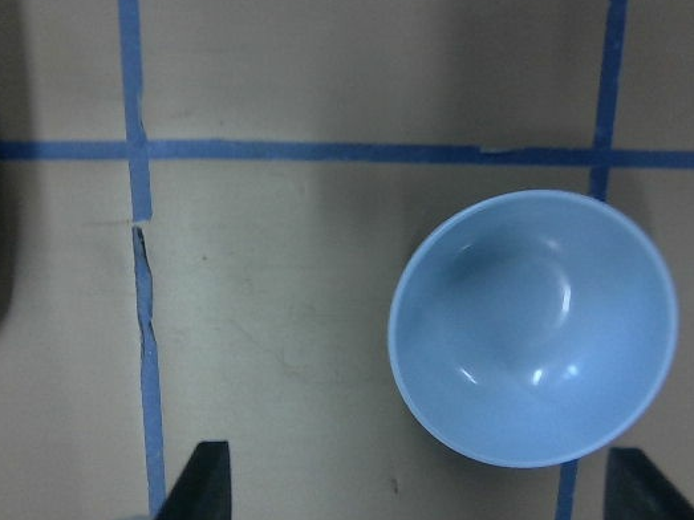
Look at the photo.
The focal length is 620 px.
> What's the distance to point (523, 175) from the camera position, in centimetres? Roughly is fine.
30 centimetres
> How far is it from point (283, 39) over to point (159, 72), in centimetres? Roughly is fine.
6 centimetres
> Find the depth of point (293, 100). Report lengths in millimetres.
286 millimetres
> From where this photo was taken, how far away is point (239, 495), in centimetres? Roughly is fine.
33 centimetres
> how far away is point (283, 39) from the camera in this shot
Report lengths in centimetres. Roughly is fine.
28 centimetres
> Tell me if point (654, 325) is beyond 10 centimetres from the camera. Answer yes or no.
yes
